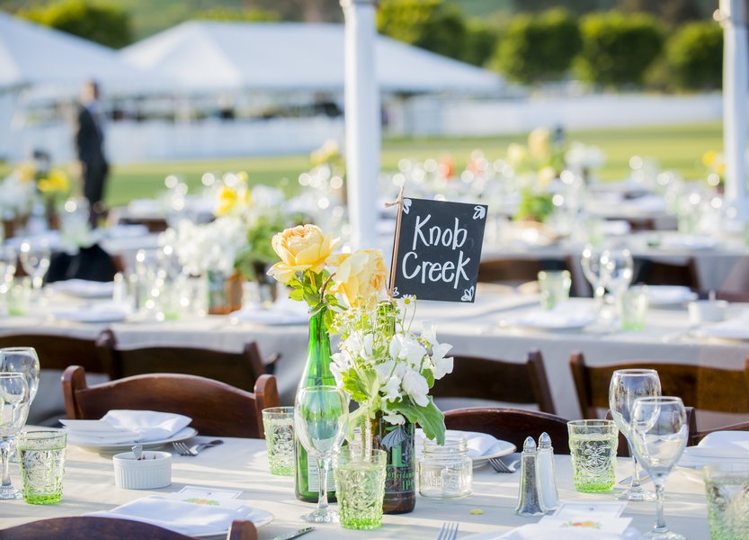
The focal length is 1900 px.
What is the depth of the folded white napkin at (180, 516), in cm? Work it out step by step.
Edge pixels: (90, 513), (261, 526)
Actual size ~ 30.2 cm
Apparent size = sqrt((261 - 90)**2 + (526 - 513)**2) = 171 px
Depth = focal length * actual size / apparent size = 1900 * 30.2 / 171 = 335.6 cm
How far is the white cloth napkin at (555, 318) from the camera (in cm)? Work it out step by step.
Edge pixels: (516, 317), (595, 317)
Actual size ~ 28.4 cm
Apparent size = 595 - 516 = 79 px
Depth = focal length * actual size / apparent size = 1900 * 28.4 / 79 = 683.0 cm
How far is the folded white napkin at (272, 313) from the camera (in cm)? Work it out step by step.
Edge pixels: (233, 315), (308, 315)
Actual size ~ 28.9 cm
Apparent size = 308 - 233 = 75 px
Depth = focal length * actual size / apparent size = 1900 * 28.9 / 75 = 732.1 cm
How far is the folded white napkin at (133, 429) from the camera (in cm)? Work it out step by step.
Edge pixels: (60, 420), (192, 420)
Actual size ~ 30.2 cm
Apparent size = 192 - 60 = 132 px
Depth = focal length * actual size / apparent size = 1900 * 30.2 / 132 = 434.7 cm
